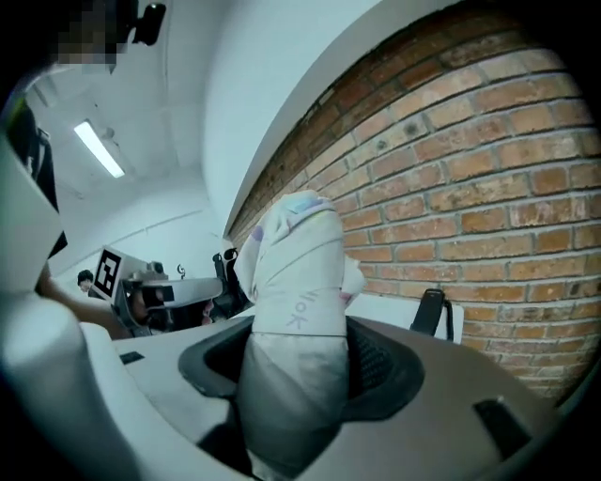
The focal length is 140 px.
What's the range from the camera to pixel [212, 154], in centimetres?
120.5 cm
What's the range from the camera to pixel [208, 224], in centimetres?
248.4 cm
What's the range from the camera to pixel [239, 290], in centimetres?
171.6 cm
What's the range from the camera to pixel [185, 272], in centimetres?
216.9 cm
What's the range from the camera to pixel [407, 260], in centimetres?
34.0 cm
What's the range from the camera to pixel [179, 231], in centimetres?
218.0 cm
